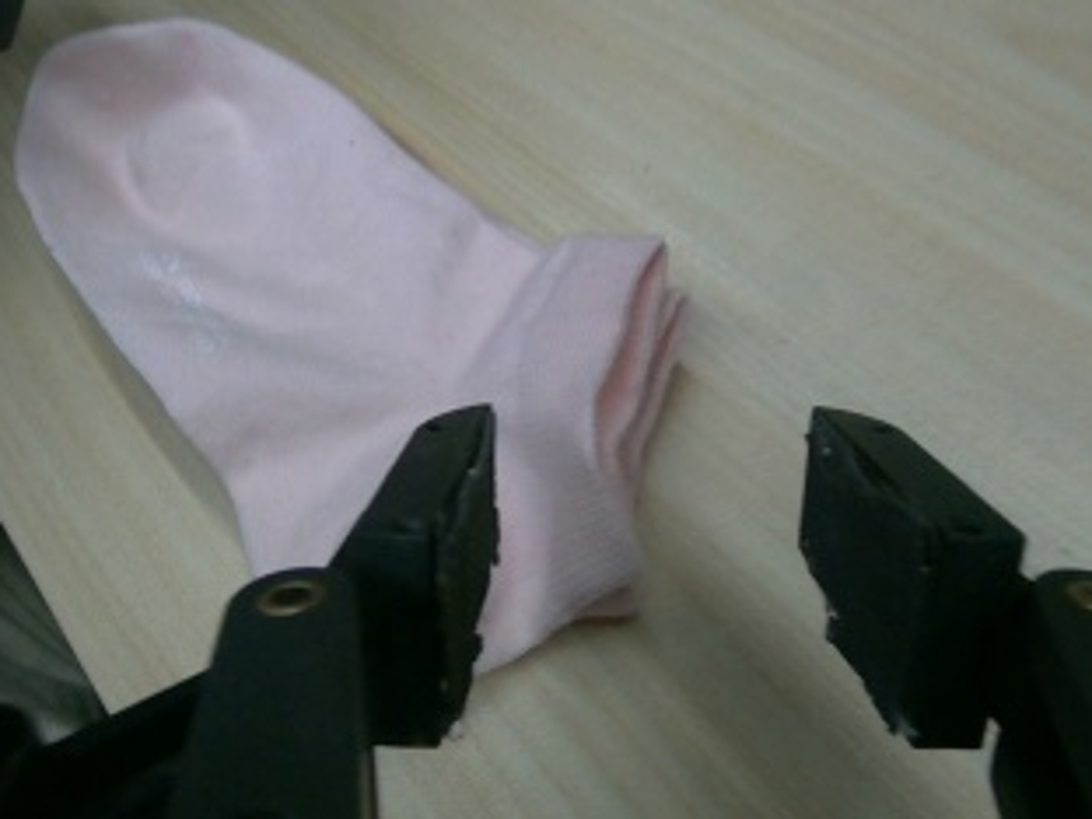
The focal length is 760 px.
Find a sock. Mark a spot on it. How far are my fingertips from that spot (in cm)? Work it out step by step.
Where the fingertips would meet: pixel (646, 478), depth ≈ 11.2 cm
Sock: pixel (302, 299), depth ≈ 17.0 cm
Forward = object depth − fingertip depth = 17.0 − 11.2 = 5.8 cm
Right of the fingertips ≈ -7.2 cm
Down from the fingertips ≈ -3.6 cm
Distance = √(forward² + right² + down²) = √(5.8² + (-7.2)² + (-3.6)²) = 9.9 cm
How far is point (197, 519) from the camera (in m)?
0.166
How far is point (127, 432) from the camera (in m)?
0.178
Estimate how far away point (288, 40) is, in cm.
21.6
